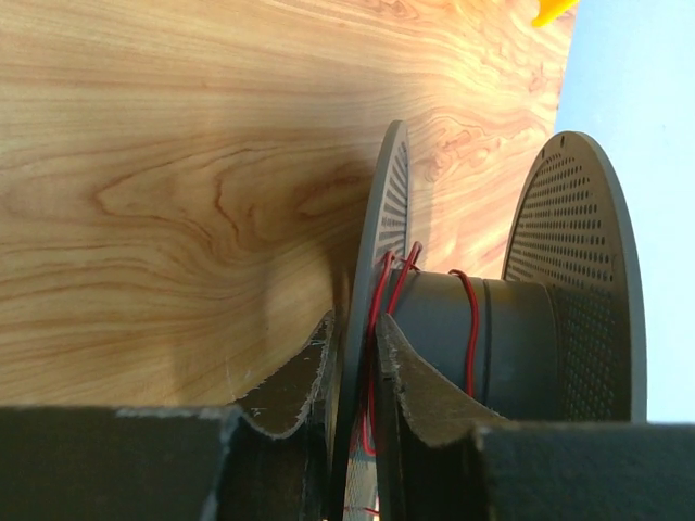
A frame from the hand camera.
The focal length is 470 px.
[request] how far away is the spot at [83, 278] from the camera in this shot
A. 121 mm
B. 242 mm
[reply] A.
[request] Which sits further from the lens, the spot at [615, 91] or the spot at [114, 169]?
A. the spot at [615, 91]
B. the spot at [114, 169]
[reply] A.
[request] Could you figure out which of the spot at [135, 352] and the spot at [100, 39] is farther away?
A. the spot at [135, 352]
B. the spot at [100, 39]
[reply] A.
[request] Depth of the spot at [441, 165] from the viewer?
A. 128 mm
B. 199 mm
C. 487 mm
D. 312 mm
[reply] D.
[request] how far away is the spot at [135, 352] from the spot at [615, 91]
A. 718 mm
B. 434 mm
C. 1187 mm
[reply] A.
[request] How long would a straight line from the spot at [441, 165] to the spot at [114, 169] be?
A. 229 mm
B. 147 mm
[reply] A.
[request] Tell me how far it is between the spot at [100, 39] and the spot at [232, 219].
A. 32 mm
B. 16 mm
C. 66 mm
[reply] C.
